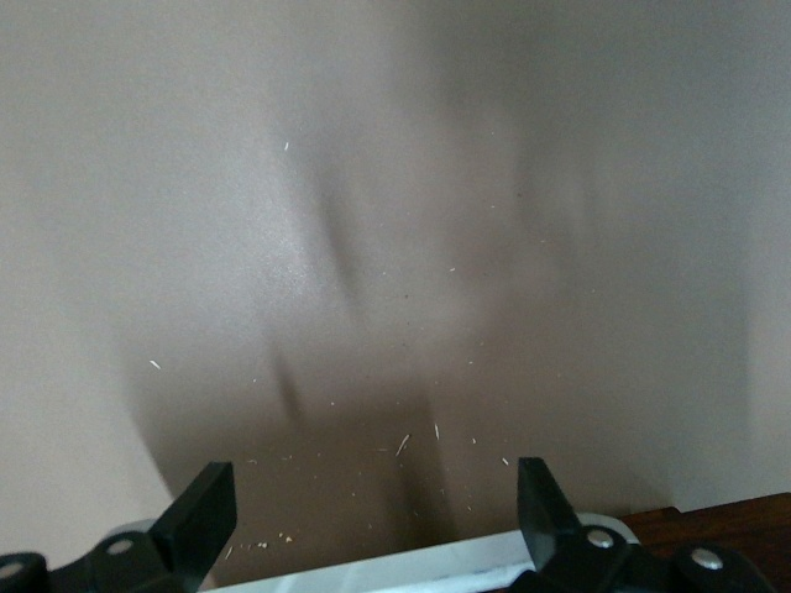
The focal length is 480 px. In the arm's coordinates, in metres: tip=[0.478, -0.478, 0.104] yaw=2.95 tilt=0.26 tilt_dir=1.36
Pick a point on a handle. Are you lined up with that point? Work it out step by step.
Handle: pixel (420, 570)
Going straight down, the gripper lands at: (381, 345)
Offset right in the picture ≈ 0.018 m
Offset up in the picture ≈ -0.084 m
Picture right, in the arm's axes = (cos(yaw), sin(yaw)) = (cos(2.95), sin(2.95)) = (-0.982, 0.190)
Picture up, in the arm's axes = (-sin(yaw), cos(yaw)) = (-0.190, -0.982)
Move = offset right · picture right + offset up · picture up = 0.018 · (-0.982, 0.190) + (-0.084) · (-0.190, -0.982) = (-0.002, 0.086) m
Target = tip + move = (0.478, -0.478) + (-0.002, 0.086) = (0.476, -0.392) m
Distance to move = √((-0.002)² + 0.086²) = 0.086 m
Lined up (within 0.02 m)? 0.086 ≥ 0.02, so no
